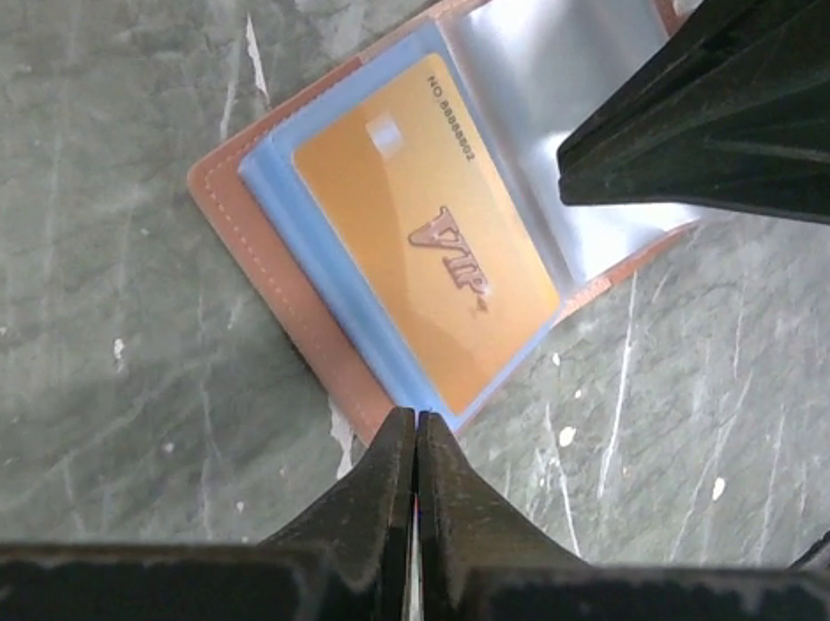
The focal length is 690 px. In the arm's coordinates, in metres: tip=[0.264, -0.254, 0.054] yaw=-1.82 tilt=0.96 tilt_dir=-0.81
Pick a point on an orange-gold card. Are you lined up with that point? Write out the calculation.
Orange-gold card: pixel (403, 177)
Spot straight below the gripper: (329, 396)
Offset right in the picture ≈ 0.016 m
Offset up in the picture ≈ 0.058 m
Picture right, in the arm's axes = (cos(yaw), sin(yaw)) = (cos(-1.82), sin(-1.82)) = (-0.247, -0.969)
Picture up, in the arm's axes = (-sin(yaw), cos(yaw)) = (0.969, -0.247)
Move = offset right × picture right + offset up × picture up = 0.016 × (-0.247, -0.969) + 0.058 × (0.969, -0.247) = (0.052, -0.030) m
Target = tip + move = (0.264, -0.254) + (0.052, -0.030) = (0.316, -0.284) m
Distance to move = √(0.052² + (-0.030)²) = 0.060 m
Lined up (within 0.02 m)? 0.060 ≥ 0.02, so no
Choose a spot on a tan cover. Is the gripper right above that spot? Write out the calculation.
Tan cover: pixel (223, 198)
Spot straight below the gripper: (329, 396)
Offset right in the picture ≈ -0.028 m
Offset up in the picture ≈ 0.051 m
Picture right, in the arm's axes = (cos(yaw), sin(yaw)) = (cos(-1.82), sin(-1.82)) = (-0.247, -0.969)
Picture up, in the arm's axes = (-sin(yaw), cos(yaw)) = (0.969, -0.247)
Move = offset right × picture right + offset up × picture up = -0.028 × (-0.247, -0.969) + 0.051 × (0.969, -0.247) = (0.056, 0.015) m
Target = tip + move = (0.264, -0.254) + (0.056, 0.015) = (0.320, -0.239) m
Distance to move = √(0.056² + 0.015²) = 0.058 m
Lined up (within 0.02 m)? 0.058 ≥ 0.02, so no
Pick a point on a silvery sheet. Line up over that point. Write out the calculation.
Silvery sheet: pixel (553, 44)
Spot straight below the gripper: (329, 396)
Offset right in the picture ≈ 0.078 m
Offset up in the picture ≈ 0.104 m
Picture right, in the arm's axes = (cos(yaw), sin(yaw)) = (cos(-1.82), sin(-1.82)) = (-0.247, -0.969)
Picture up, in the arm's axes = (-sin(yaw), cos(yaw)) = (0.969, -0.247)
Move = offset right × picture right + offset up × picture up = 0.078 × (-0.247, -0.969) + 0.104 × (0.969, -0.247) = (0.082, -0.101) m
Target = tip + move = (0.264, -0.254) + (0.082, -0.101) = (0.346, -0.355) m
Distance to move = √(0.082² + (-0.101)²) = 0.130 m
Already lined up (within 0.02 m)? 0.130 ≥ 0.02, so no
